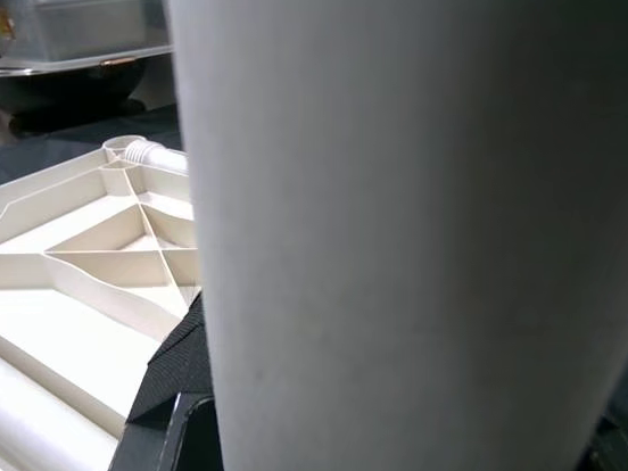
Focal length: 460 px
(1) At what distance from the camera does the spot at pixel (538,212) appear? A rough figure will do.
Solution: 5 centimetres.
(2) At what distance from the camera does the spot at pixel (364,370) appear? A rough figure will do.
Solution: 5 centimetres.
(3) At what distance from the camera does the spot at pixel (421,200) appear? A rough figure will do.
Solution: 5 centimetres.
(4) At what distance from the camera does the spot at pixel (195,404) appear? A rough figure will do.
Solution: 7 centimetres.
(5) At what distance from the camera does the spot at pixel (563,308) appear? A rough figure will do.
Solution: 5 centimetres.
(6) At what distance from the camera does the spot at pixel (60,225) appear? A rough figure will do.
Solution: 42 centimetres.
